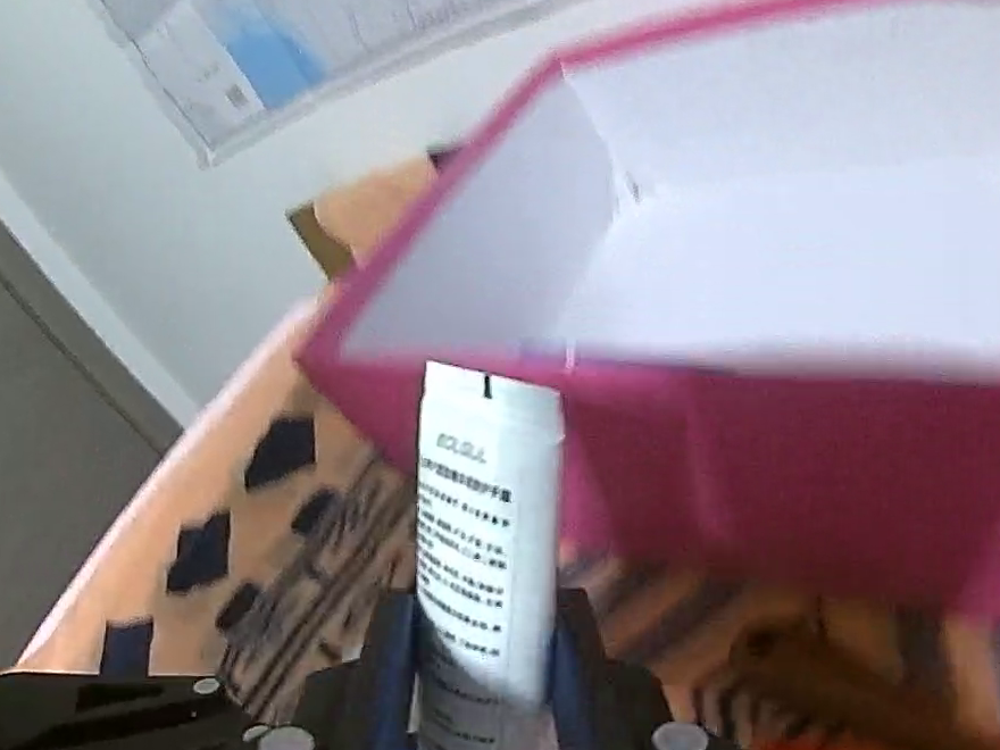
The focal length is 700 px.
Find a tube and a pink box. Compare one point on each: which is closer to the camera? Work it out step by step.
Tube: pixel (490, 436), depth ≈ 10.0 cm
Pink box: pixel (881, 283), depth ≈ 25.8 cm
Depths: 10.0 < 25.8
Closer to the camera: tube
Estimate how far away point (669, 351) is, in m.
0.304
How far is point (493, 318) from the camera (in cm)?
33.2
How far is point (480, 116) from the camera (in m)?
0.473
